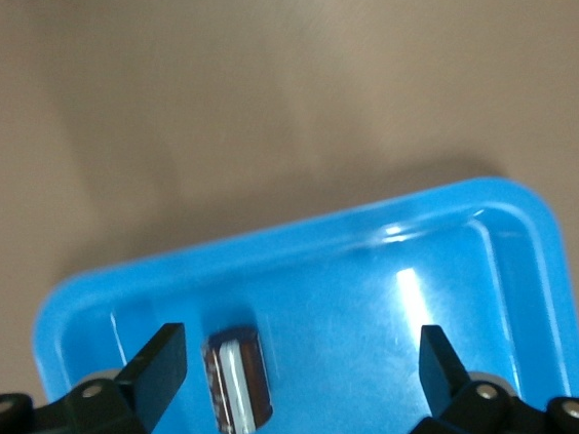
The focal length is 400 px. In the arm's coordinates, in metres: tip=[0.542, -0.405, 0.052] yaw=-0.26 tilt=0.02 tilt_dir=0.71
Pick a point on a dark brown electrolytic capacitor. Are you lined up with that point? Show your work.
Dark brown electrolytic capacitor: at (238, 376)
Spot straight below the gripper: (308, 301)
Offset right in the image: about -0.037 m
Offset up in the image: about -0.034 m
Image right, in the arm's axes = (cos(yaw), sin(yaw)) = (cos(-0.26), sin(-0.26)) = (0.966, -0.257)
Image up, in the arm's axes = (-sin(yaw), cos(yaw)) = (0.257, 0.966)
Move = offset right * image right + offset up * image up = -0.037 * (0.966, -0.257) + (-0.034) * (0.257, 0.966) = (-0.044, -0.023) m
Goal = tip + move = (0.542, -0.405) + (-0.044, -0.023) = (0.498, -0.428) m
Distance to move = sqrt((-0.044)^2 + (-0.023)^2) = 0.050 m
Lined up (within 0.02 m)? 0.050 >= 0.02, so no
